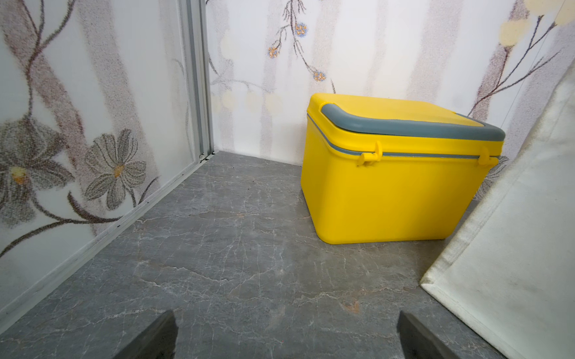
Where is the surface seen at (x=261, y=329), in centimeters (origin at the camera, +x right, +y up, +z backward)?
(-2.1, -11.5, -18.5)

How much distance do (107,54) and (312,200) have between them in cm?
32.6

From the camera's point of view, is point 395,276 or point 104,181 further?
point 104,181

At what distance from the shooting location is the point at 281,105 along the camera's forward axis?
45.8 centimetres

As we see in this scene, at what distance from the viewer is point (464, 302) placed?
8.45 inches

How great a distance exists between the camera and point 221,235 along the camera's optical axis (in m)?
0.255

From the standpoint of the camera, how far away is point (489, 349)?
19.0 cm

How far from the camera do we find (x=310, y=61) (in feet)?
1.340

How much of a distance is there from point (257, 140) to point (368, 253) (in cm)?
33.9

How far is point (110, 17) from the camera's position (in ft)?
0.922

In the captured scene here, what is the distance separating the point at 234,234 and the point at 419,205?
21.7 cm

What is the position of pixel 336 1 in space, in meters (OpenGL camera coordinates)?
(0.081, 0.278, -0.356)

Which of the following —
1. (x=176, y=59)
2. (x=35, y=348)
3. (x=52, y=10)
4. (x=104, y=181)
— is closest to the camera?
(x=35, y=348)

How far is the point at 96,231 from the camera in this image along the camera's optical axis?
0.810 feet

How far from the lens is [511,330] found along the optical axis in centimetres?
19.2

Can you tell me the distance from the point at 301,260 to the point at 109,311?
17.2cm

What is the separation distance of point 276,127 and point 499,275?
401mm

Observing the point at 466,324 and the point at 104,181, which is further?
the point at 104,181

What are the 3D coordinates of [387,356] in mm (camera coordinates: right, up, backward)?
(80, -132, -180)

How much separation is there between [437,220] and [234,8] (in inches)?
17.70

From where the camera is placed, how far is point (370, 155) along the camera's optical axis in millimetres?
215

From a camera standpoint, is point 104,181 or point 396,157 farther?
point 104,181

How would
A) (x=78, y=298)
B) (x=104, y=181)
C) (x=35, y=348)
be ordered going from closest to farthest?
(x=35, y=348) → (x=78, y=298) → (x=104, y=181)
